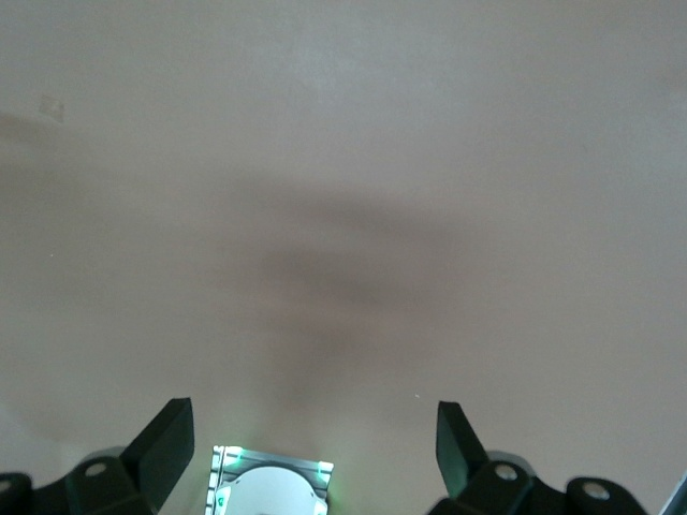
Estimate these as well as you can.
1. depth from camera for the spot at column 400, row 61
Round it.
From where the picture was taken, the spot at column 400, row 61 is about 49 cm away.
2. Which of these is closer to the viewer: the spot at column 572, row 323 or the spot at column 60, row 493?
Depth-wise, of the spot at column 572, row 323 and the spot at column 60, row 493, the nearer is the spot at column 60, row 493.
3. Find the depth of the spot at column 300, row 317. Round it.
The range from the camera to the spot at column 300, row 317 is 59 cm.
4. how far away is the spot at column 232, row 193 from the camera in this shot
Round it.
The depth of the spot at column 232, row 193 is 54 cm.
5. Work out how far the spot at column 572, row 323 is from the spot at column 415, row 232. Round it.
From the spot at column 572, row 323 to the spot at column 415, row 232 it is 27 cm.
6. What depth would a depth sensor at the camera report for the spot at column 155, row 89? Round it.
The camera sees the spot at column 155, row 89 at a depth of 50 cm.
